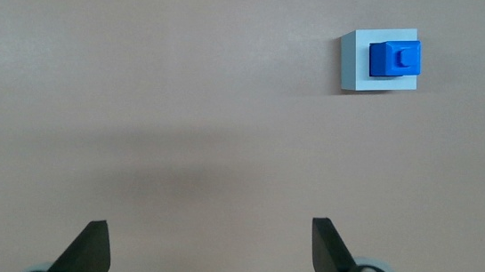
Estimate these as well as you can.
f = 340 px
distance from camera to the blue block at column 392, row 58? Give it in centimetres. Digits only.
44.6
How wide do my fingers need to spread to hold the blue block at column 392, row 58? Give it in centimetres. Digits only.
4.5
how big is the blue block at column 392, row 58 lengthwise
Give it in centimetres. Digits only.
6.9
